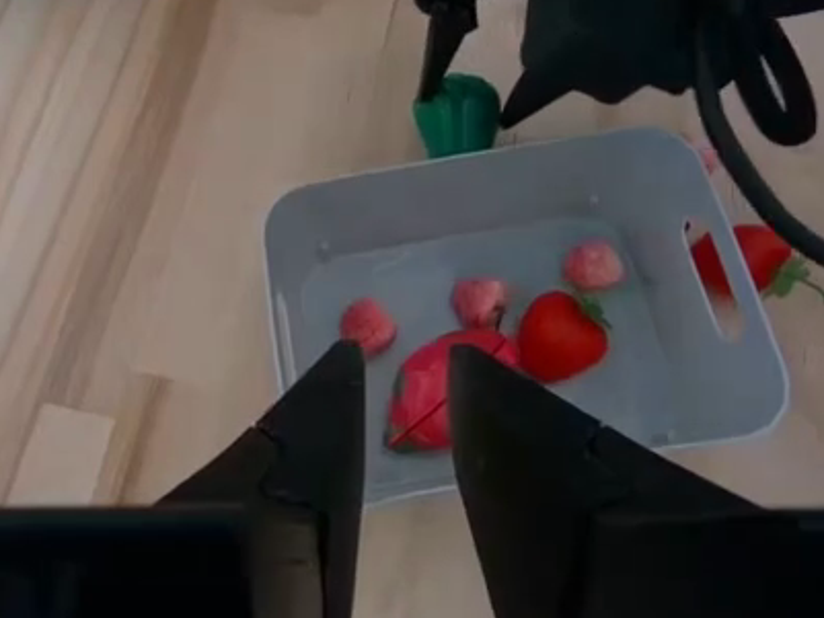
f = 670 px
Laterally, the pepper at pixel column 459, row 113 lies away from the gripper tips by 2 in right.
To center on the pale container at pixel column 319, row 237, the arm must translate left.
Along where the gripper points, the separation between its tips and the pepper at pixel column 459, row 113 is 10 in.
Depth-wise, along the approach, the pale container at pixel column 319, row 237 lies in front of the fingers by 9 in.
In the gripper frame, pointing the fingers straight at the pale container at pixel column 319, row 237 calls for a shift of 1 in left and 2 in down.
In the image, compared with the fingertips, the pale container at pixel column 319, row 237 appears higher.
